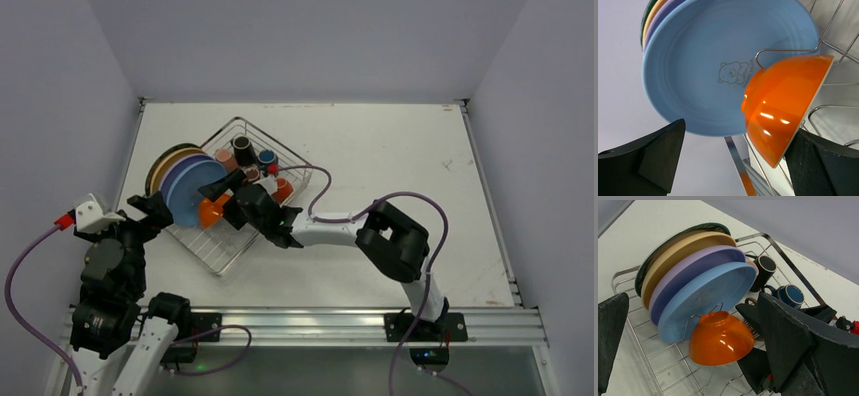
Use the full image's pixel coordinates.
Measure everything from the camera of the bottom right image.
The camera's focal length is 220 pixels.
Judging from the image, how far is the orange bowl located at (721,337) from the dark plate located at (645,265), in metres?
0.162
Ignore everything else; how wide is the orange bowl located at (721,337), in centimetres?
10.5
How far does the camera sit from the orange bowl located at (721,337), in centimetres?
34.7
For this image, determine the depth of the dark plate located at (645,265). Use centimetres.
32.7
